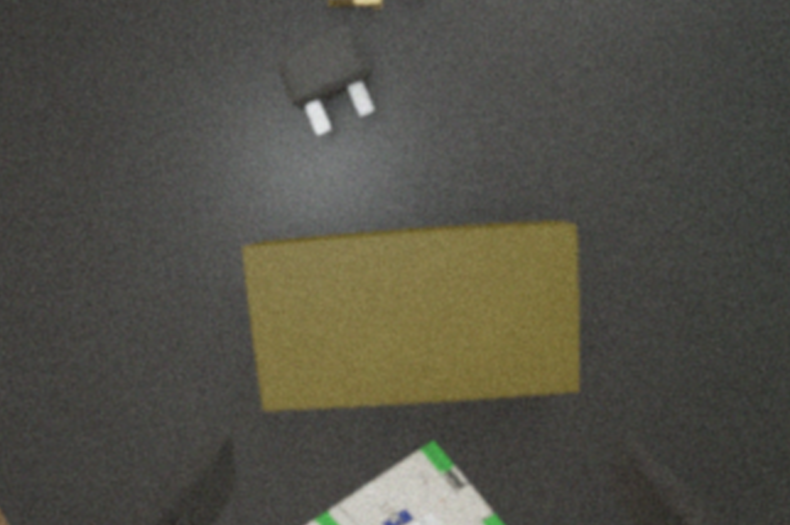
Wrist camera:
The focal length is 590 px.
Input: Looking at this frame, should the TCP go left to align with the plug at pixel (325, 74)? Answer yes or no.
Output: yes
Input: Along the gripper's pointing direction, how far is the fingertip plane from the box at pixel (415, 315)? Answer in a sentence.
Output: Along the gripper's pointing direction, the box at pixel (415, 315) lies ahead of the fingertips by 13.5cm.
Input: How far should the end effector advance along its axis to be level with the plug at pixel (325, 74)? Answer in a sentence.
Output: The axial distance from the jaws to the plug at pixel (325, 74) is 14.9cm.
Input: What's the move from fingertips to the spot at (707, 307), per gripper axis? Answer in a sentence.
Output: The hand-frame displacement from the fingertips to the spot at (707, 307) is 15.3cm right, 0.6cm up and 17.1cm forward.
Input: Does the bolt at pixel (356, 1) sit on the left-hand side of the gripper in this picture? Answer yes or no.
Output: yes
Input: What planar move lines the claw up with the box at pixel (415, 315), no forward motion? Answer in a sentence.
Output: The horizontal and vertical correction to target the box at pixel (415, 315) is 0.4cm left and 0.8cm up.
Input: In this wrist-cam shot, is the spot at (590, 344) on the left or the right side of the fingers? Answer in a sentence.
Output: Relative to my fingers, the spot at (590, 344) is on my right.
